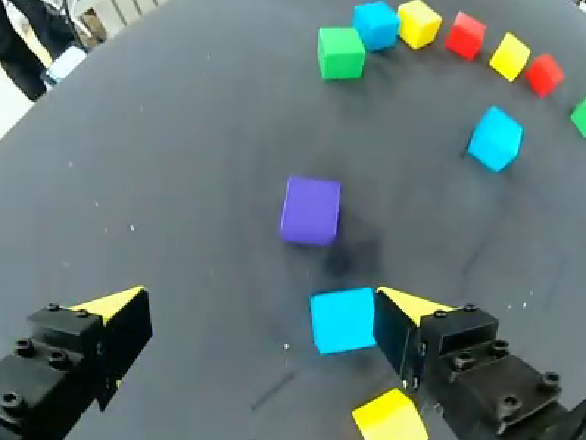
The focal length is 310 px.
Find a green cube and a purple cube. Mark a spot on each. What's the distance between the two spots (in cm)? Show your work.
Green cube: at (340, 50), depth ~ 20.4 cm
Purple cube: at (311, 205), depth ~ 16.1 cm
Offset across the image ~ 11.0 cm
Depth offset = 20.4 - 16.1 = 4.3 cm
Distance = sqrt(offset across the image**2 + depth offset**2) = sqrt(11.0**2 + 4.3**2) = 11.8 cm
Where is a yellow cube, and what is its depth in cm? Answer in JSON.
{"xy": [389, 423], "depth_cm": 11.3}
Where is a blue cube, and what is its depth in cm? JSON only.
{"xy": [493, 143], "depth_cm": 17.3}
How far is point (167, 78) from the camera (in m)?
0.24
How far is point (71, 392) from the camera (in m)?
0.05
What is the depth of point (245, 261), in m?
0.18
